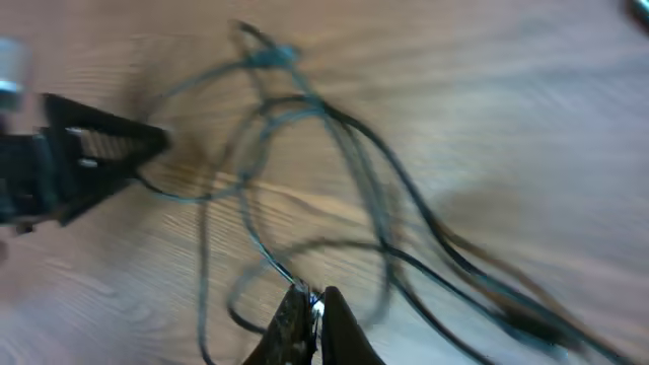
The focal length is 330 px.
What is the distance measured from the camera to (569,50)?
173 millimetres

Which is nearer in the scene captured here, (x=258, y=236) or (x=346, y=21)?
(x=346, y=21)

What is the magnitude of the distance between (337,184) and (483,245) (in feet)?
0.34

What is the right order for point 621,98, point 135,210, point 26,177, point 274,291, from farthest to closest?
point 135,210, point 274,291, point 26,177, point 621,98

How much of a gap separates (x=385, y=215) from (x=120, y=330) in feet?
1.17

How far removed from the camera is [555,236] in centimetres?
17.9

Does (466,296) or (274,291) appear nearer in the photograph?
(466,296)

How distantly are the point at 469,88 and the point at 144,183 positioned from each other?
12.64 inches

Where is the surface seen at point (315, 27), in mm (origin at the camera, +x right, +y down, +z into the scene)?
(-4, -114, 243)

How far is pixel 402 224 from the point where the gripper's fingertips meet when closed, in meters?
0.14

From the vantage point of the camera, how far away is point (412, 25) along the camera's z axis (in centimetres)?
21.0

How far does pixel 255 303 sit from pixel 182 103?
0.20 m

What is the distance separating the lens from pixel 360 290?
0.23 m

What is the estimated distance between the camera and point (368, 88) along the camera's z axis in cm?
22.6

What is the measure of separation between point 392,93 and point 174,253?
26.1 cm

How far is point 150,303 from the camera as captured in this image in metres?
0.35

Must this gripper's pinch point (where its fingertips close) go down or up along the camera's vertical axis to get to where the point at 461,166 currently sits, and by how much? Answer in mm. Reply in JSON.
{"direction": "up", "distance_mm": 43}

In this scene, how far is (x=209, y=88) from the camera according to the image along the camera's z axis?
297 mm

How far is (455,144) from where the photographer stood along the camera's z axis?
0.659 ft

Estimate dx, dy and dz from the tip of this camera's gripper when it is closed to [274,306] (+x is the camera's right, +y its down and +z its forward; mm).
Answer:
(-39, 70, 178)

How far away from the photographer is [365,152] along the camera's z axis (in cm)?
22.9

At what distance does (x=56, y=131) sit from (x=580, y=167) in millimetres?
295

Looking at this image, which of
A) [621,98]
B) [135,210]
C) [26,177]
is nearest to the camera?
[621,98]

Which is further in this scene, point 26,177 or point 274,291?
point 274,291

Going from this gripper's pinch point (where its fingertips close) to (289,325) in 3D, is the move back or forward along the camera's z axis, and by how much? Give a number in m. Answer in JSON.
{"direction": "back", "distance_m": 0.027}

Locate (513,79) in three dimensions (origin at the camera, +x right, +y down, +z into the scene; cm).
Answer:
(10.9, -5.7, 18.5)

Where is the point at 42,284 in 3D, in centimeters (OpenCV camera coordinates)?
(-40.6, 15.0, 47.3)
